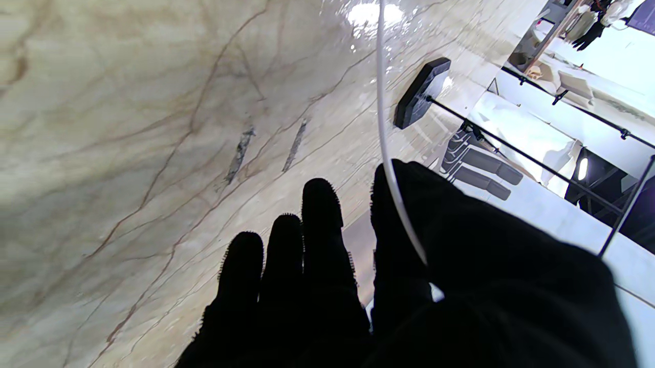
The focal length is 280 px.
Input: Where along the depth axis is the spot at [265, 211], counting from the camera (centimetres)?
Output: Looks like 25.2 cm.
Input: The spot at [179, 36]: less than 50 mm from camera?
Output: no
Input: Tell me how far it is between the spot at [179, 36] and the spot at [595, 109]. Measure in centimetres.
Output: Estimated: 224.8 cm.
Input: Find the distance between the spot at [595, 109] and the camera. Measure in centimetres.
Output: Maybe 160.8 cm.
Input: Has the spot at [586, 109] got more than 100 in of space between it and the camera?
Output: no
